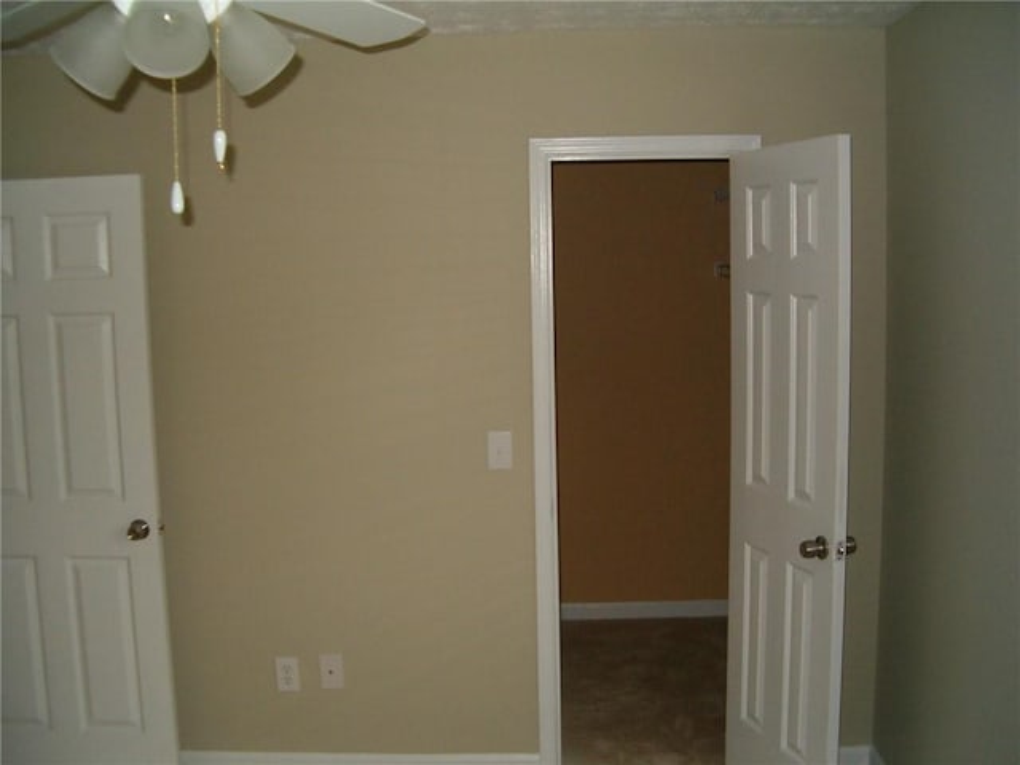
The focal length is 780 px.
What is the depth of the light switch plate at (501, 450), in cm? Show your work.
Edge pixels: (499, 430), (500, 470)
Actual span: about 13.3 cm
Apparent span = sqrt((500 - 499)^2 + (470 - 430)^2) = 40 px
Depth = focal length * actual span / apparent span = 780 * 13.3 / 40 = 259.4 cm
